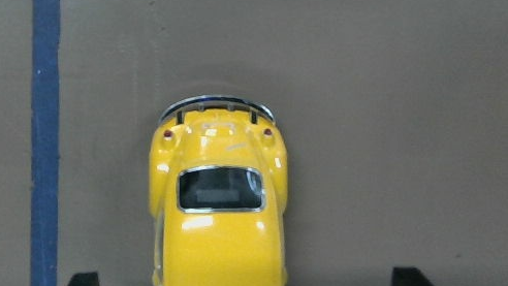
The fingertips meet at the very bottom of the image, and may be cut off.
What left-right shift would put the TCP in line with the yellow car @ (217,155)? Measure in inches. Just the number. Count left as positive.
0.3
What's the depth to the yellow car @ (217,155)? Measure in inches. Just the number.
6.1
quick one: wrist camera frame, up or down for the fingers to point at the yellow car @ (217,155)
up
